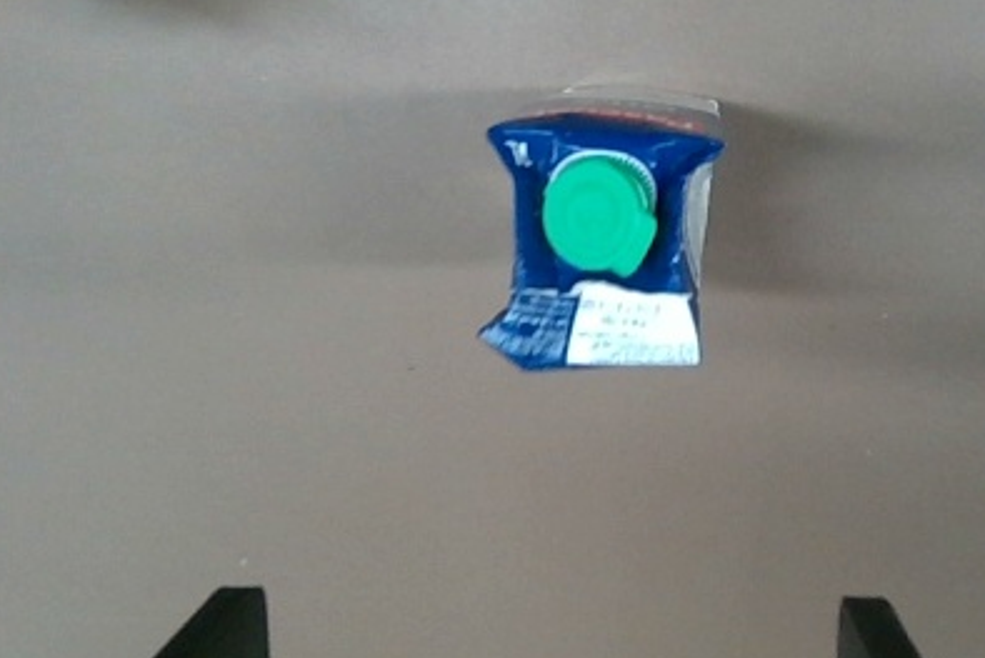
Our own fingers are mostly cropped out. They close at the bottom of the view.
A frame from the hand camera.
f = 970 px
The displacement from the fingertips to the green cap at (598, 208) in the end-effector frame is 6 mm right, 73 mm up and 111 mm forward.
